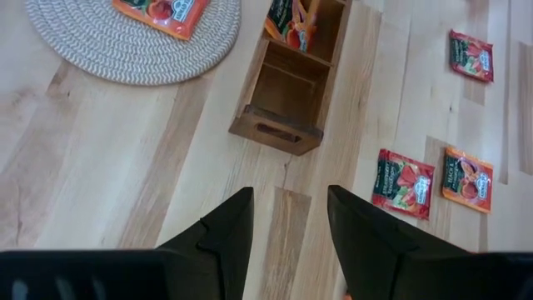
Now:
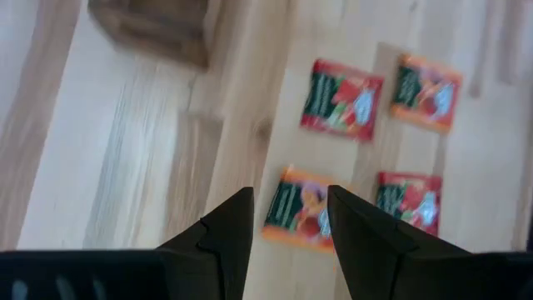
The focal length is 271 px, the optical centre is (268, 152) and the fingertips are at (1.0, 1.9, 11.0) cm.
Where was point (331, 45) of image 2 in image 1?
[392, 138]
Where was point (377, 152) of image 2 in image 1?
[432, 228]
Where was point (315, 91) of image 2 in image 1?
[382, 175]
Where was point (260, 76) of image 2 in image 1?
[339, 161]
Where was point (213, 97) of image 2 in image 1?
[303, 178]
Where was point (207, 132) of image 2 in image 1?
[298, 207]
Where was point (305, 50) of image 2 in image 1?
[372, 141]
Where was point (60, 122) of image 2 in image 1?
[181, 195]
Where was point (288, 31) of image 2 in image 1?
[359, 126]
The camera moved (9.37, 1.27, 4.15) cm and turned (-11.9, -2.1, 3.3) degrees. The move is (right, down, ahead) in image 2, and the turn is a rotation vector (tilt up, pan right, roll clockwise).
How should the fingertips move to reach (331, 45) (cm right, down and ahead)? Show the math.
Same point in image 1: (392, 138)
Lens distortion: small
Corrected for the turn = (392, 138) rotated by (11.9, 2.1, -3.3) degrees = (406, 71)
Parallax in x = 406 - 331 = 75 px
Pixels from centre = 406 - 268 = 138 px
Depth = (focal length · move right - pixels from centre · move ahead) / parallax = (271 · 9.37 - 138 · 4.15) / 75 = (2539.27 - 572.7) / 75 = 1966.57 / 75 = 26.2 cm
Right of the camera = (x - centre x) · depth / focal length = (331 - 268) · 26.2 / 271 = 6.1 cm
Down from the camera = (y - centre y) · depth / focal length = (45 - 152) · 26.2 / 271 = -10.3 cm
Offset = (right, down, depth) - fingertips = (6.1, -10.3, 26.2) - (1.0, 1.9, 11.0) = (5.1, -12.2, 15.2) cm
Between the fingers? no
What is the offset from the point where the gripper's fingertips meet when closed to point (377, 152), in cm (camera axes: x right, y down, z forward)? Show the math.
Same point in image 1: (432, 228)
Lens distortion: small
Corrected for the turn = (432, 228) rotated by (11.9, 2.1, -3.3) degrees = (443, 161)
Parallax in x = 443 - 377 = 66 px
Pixels from centre = 443 - 268 = 175 px
Depth = (focal length · move right - pixels from centre · move ahead) / parallax = (271 · 9.37 - 175 · 4.15) / 66 = (2539.27 - 726.25) / 66 = 1813.02 / 66 = 27.5 cm
Right of the camera = (x - centre x) · depth / focal length = (377 - 268) · 27.5 / 271 = 11.1 cm
Down from the camera = (y - centre y) · depth / focal length = (152 - 152) · 27.5 / 271 = 0.0 cm
Offset = (right, down, depth) - fingertips = (11.1, 0.0, 27.5) - (1.0, 1.9, 11.0) = (10.1, -1.9, 16.5) cm
Between the fingers? no
